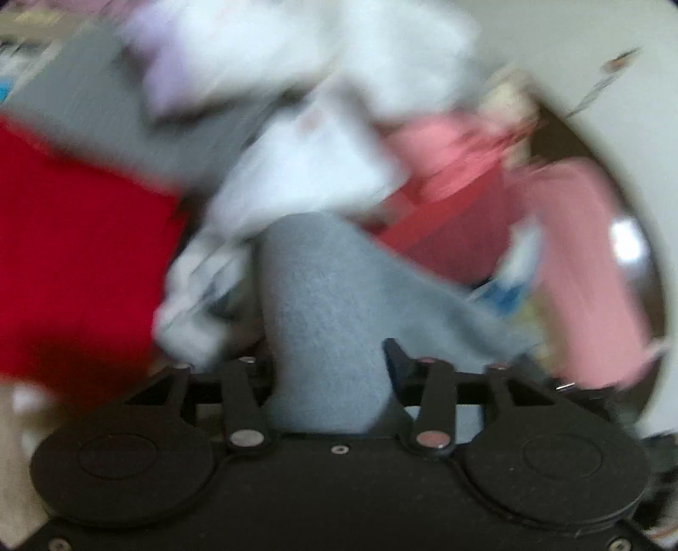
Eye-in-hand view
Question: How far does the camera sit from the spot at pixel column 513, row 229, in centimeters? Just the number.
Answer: 41.2

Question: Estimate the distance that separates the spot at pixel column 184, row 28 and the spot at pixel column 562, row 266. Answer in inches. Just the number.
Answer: 26.8

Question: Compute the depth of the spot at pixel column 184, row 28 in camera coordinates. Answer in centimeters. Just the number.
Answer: 13.5

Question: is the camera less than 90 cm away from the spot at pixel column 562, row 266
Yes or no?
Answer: yes

